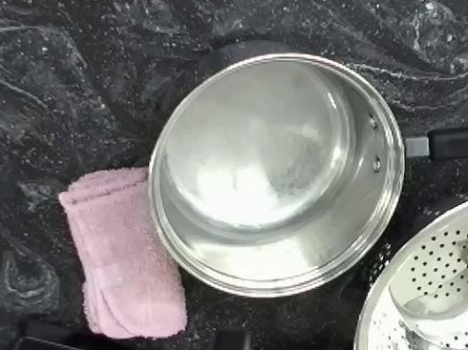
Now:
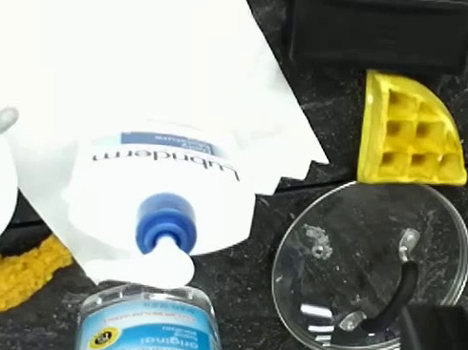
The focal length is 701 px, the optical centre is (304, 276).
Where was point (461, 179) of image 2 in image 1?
out of view
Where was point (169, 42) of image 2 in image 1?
out of view
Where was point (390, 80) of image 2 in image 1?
out of view
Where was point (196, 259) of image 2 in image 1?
out of view
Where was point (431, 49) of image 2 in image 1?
out of view
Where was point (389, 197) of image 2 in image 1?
out of view
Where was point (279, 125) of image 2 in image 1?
out of view
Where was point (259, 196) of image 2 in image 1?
out of view
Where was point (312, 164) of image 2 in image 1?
out of view
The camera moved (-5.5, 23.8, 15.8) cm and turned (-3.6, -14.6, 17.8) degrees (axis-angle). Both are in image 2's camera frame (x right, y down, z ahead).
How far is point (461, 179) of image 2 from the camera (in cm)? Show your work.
Match in image 1: out of view, so can't triangulate
Depth by eye ~ 52.3 cm
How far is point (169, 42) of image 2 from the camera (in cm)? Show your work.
Match in image 1: out of view, so can't triangulate
Depth by eye ~ 46.6 cm
